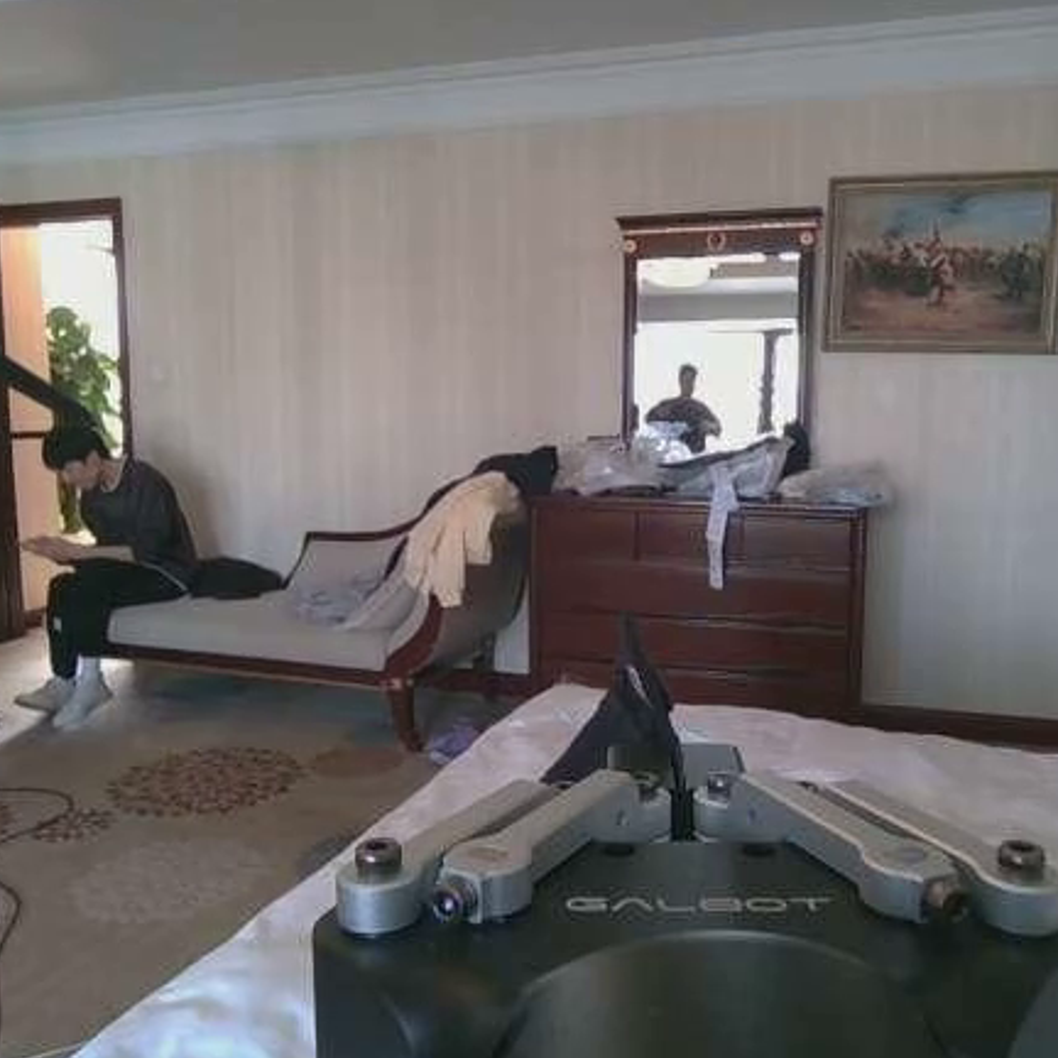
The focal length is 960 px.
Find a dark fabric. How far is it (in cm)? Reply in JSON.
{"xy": [135, 517], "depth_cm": 376.4}
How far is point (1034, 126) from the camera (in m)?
3.254
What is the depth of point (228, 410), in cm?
431.4
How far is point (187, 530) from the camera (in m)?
4.026
